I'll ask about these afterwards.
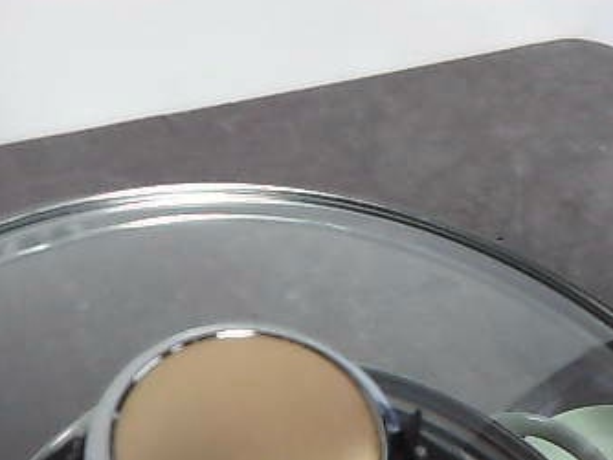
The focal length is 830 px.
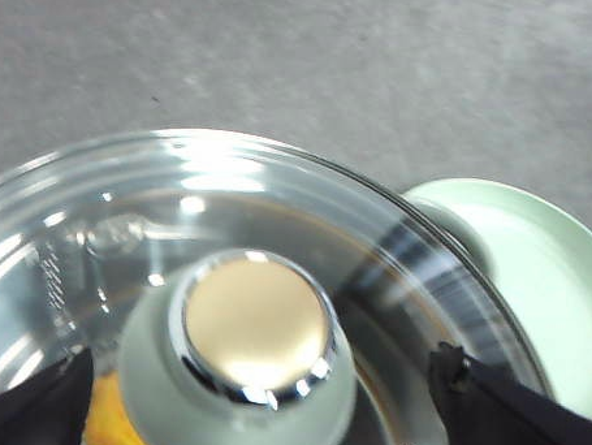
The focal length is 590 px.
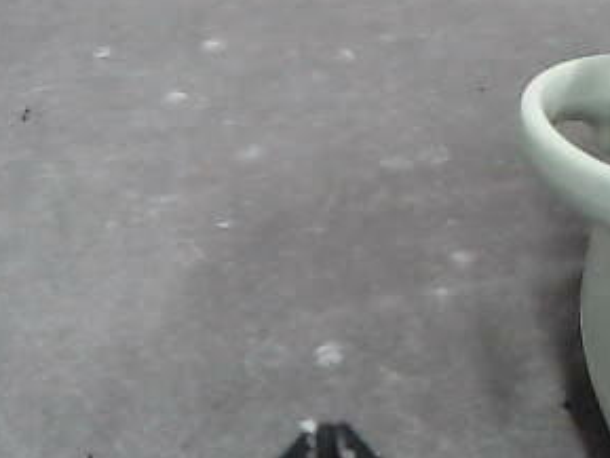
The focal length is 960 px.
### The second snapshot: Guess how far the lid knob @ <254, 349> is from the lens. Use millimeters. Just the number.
149

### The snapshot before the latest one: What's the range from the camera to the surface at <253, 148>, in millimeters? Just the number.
271

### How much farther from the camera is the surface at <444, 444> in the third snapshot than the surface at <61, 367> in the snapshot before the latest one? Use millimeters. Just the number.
170

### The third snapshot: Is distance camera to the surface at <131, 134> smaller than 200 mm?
No

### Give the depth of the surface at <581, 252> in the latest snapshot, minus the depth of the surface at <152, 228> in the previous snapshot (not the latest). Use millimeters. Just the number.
105

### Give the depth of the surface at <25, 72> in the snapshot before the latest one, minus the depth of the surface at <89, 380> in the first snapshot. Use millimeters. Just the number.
253

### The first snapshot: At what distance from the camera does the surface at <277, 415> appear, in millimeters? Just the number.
109

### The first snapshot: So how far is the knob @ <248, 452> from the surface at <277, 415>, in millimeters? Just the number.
7

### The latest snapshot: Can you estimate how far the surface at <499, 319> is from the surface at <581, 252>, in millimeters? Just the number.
55

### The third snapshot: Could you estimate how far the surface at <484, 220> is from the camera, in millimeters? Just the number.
387

